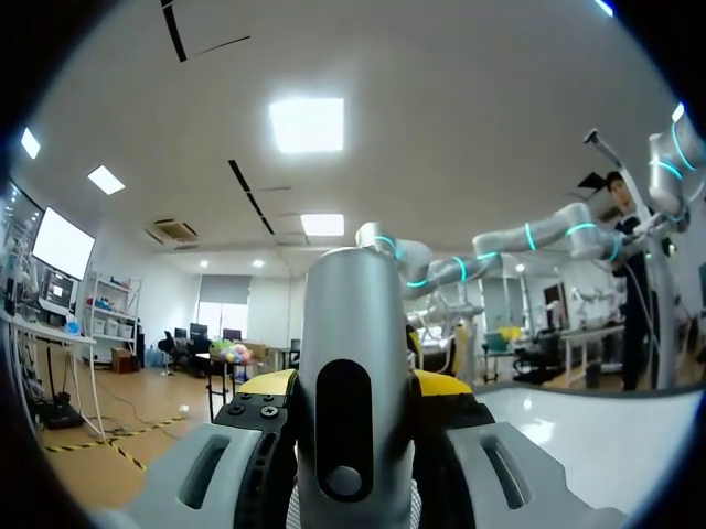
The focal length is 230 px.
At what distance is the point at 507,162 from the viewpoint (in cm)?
200.7

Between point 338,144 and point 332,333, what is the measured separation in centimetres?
215.3

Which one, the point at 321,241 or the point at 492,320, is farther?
the point at 492,320

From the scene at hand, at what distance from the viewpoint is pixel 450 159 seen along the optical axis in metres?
2.113

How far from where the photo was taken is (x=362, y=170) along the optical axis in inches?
91.92

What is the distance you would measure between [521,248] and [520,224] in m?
3.485

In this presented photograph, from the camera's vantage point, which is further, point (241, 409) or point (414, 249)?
point (414, 249)

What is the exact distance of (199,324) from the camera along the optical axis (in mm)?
4385

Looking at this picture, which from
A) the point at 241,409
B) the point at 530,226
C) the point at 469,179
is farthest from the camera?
the point at 469,179

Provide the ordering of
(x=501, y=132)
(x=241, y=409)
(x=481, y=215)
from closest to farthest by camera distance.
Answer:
(x=241, y=409) → (x=501, y=132) → (x=481, y=215)

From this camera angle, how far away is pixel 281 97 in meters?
1.387

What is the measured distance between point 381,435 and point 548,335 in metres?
3.510

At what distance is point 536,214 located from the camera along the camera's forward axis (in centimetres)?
290.6

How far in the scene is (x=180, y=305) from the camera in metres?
4.182

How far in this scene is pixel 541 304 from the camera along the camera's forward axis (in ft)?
14.327

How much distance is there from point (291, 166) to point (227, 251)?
258.6 cm

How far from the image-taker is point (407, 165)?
2254mm

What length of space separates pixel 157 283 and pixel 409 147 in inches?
207.06

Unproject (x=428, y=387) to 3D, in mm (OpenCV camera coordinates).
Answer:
(28, 47, 84)

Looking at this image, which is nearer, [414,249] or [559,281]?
[414,249]

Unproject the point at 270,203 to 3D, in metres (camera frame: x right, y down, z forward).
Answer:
(-1.148, -0.910, 2.815)

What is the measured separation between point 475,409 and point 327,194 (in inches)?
113.30

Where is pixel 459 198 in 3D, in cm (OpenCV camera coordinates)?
(133.2, -97.7, 277.8)
